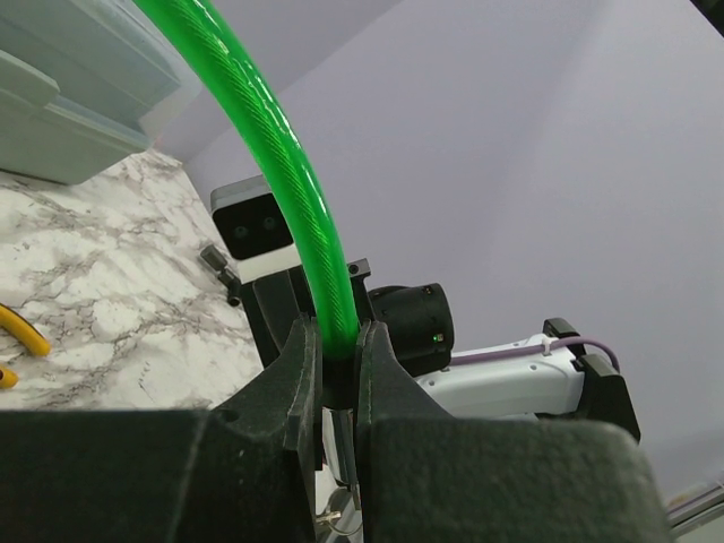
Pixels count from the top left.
closer one? pixel [465, 213] / pixel [26, 270] -> Pixel [26, 270]
What's the straight distance from pixel [232, 307] over to pixel [26, 270]? Report lengths in centimetres. -> 35.7 cm
What's the depth to pixel [578, 136]? Report lengths in centimetres. -> 79.6 cm
Give an estimate of the distance between pixel [696, 369] and pixel [657, 413]. Report lengths in centimetres. -> 9.7 cm
What's the distance from my viewpoint to pixel [232, 307]? Report lengths in centimetres. -> 75.6 cm
Estimate depth: pixel [657, 413]. Report lengths in centimetres. -> 74.4 cm
